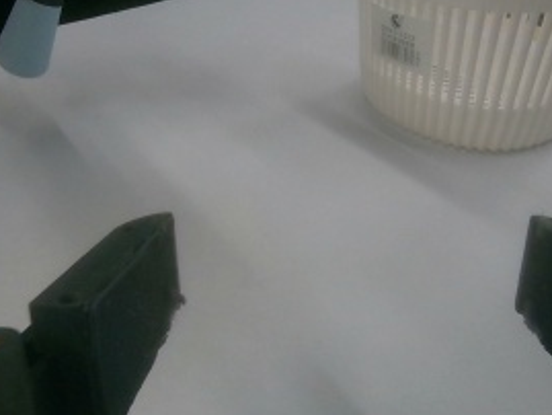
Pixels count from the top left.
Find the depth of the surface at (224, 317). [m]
Its depth is about 0.192 meters.

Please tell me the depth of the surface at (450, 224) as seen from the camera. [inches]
I'd estimate 8.7 inches.

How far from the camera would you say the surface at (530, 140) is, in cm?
25.8 centimeters.

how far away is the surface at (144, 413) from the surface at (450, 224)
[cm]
About 16.2 centimeters apart.

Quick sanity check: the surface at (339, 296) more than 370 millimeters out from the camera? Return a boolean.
false

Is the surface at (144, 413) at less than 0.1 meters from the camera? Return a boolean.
false

